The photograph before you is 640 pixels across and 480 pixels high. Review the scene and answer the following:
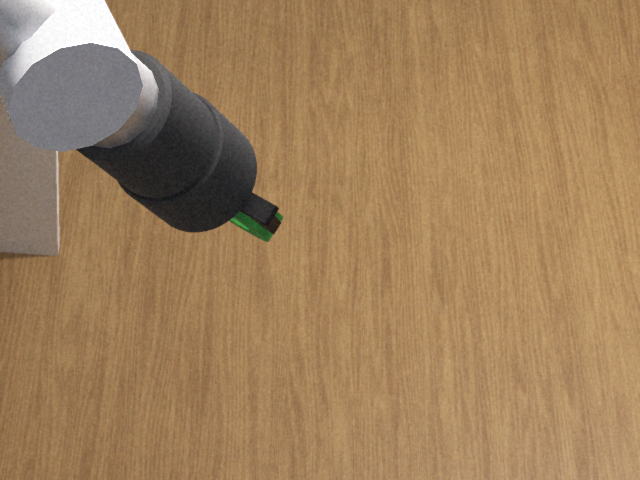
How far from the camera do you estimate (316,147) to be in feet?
8.262

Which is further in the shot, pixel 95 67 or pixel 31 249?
pixel 31 249

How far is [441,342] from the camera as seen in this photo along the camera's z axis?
2.260m

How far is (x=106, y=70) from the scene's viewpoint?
0.844 meters

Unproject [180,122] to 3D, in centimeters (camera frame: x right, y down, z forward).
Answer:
(-8.1, -6.8, 93.7)

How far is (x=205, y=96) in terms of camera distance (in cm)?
257.6

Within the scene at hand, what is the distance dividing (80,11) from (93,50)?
0.028 meters

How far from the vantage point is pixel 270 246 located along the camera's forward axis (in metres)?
2.357

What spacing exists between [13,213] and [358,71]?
2.257 feet

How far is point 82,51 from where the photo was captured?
0.829 metres

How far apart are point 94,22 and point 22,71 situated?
0.157 feet

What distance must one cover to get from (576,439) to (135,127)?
1.365 m

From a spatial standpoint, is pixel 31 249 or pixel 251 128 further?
pixel 251 128

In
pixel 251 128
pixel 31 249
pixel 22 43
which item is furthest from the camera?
pixel 251 128

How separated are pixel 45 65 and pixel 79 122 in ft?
0.154

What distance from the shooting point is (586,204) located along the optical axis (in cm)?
249.1

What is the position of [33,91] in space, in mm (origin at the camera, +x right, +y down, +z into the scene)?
(-148, -77, 835)

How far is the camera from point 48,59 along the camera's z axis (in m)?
0.824

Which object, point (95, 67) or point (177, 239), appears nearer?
point (95, 67)

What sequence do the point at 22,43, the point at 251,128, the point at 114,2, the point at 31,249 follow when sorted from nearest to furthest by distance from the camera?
the point at 22,43 < the point at 31,249 < the point at 251,128 < the point at 114,2

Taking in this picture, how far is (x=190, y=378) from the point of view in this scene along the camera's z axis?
7.112ft

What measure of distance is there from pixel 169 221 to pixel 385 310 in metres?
1.290

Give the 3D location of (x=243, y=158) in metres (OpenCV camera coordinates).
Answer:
(-0.048, -0.051, 1.011)
